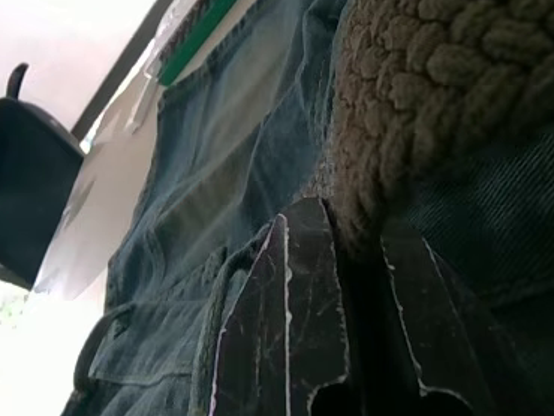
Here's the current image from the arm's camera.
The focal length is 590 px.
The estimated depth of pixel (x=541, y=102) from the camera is 61 mm.
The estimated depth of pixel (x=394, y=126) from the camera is 70 mm.
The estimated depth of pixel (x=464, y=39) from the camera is 65 mm.
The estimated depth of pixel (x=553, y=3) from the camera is 61 mm.
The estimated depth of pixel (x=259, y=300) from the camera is 69 mm.
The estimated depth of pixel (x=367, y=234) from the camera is 75 mm.
